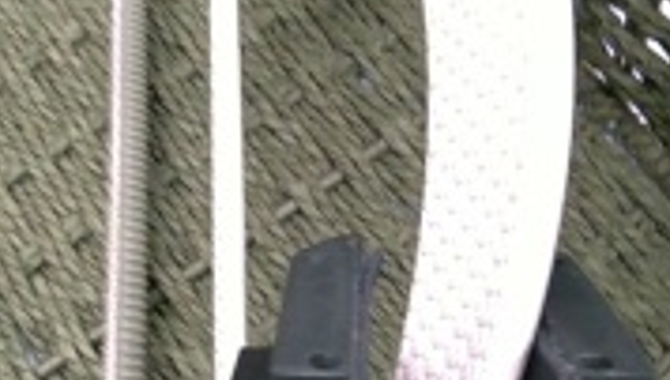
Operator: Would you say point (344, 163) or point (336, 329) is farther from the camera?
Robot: The farther one is point (344, 163).
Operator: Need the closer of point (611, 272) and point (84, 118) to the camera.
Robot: It looks like point (611, 272) is nearer.
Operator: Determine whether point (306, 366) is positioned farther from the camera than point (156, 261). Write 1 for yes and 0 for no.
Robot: 0
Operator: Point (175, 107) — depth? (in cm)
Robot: Depth: 20.4 cm.
